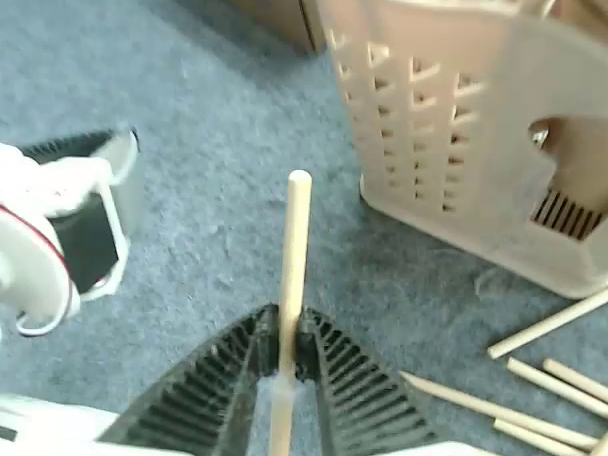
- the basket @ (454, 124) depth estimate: 15.7 cm
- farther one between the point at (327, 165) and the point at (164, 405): the point at (327, 165)
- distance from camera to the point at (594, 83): 11.0 cm
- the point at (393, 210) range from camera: 25.9 cm
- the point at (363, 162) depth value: 23.3 cm
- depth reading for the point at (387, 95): 16.4 cm
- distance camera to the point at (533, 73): 11.8 cm
